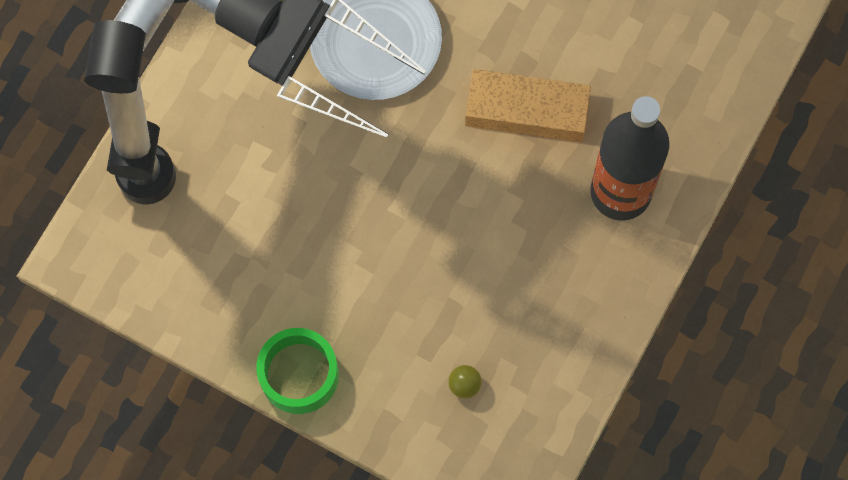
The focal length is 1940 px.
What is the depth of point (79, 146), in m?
3.149
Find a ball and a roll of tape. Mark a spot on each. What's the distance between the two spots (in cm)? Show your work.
Ball: at (465, 381), depth: about 227.5 cm
Roll of tape: at (284, 342), depth: about 230.3 cm
Difference across the image: about 21.9 cm
Depth difference = 230.3 - 227.5 = 2.8 cm
Total distance = sqrt(difference across the image^2 + depth difference^2) = sqrt(21.9^2 + 2.8^2) = 22.1 cm
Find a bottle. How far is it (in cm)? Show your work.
Position in the image: (630, 161)
Edge pixels: (600, 149), (662, 166)
Size in pixels = sqrt((662 - 600)^2 + (166 - 149)^2) = 64 px
Real size: about 7.2 cm
Depth = focal length * real size / size in pixels = 1940 * 7.2 / 64 = 218.2 cm
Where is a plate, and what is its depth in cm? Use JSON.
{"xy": [368, 62], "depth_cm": 241.9}
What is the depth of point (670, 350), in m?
3.050
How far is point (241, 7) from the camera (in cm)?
200.6
